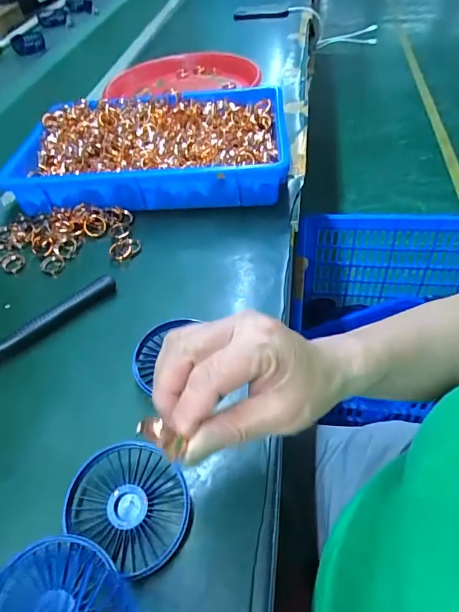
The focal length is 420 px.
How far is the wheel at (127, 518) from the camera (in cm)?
30.7
